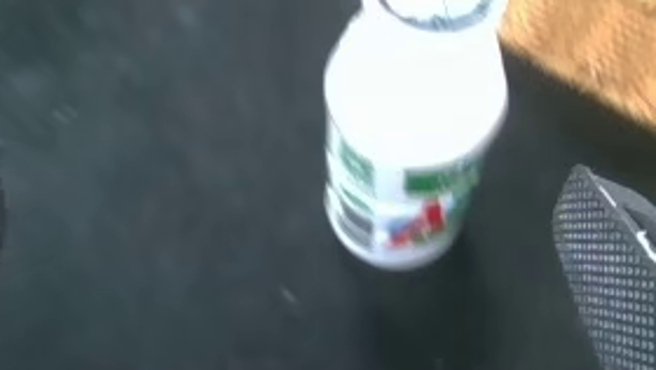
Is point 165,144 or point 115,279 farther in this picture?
point 165,144

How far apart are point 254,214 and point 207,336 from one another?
5.4cm

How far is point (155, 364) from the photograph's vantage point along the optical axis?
0.949 feet

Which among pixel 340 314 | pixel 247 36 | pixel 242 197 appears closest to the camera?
pixel 340 314

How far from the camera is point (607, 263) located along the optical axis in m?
0.118

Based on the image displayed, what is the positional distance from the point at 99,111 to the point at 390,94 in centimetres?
17.4

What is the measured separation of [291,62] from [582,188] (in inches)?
9.00

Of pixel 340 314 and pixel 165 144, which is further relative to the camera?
pixel 165 144

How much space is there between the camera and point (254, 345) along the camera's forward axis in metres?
0.292

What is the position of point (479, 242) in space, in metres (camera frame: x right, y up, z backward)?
(0.058, -0.023, -0.307)

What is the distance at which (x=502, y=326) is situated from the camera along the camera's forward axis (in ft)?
0.963

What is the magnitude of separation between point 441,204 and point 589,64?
11.2cm

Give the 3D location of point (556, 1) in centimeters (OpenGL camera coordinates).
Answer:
(8.5, 6.9, -30.7)

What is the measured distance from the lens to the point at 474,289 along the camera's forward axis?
0.300 meters

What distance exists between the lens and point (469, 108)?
212 millimetres

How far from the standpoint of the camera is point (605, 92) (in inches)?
12.87

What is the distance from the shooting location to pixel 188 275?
304 mm

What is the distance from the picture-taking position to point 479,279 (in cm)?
30.1

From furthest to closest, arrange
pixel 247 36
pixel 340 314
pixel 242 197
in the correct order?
pixel 247 36
pixel 242 197
pixel 340 314

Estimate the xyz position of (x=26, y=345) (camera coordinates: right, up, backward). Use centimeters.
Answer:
(-12.2, -6.5, -29.2)

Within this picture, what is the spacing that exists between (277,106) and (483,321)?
0.124 meters

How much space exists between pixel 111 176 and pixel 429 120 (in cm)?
16.4

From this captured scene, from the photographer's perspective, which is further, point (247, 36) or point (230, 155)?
point (247, 36)
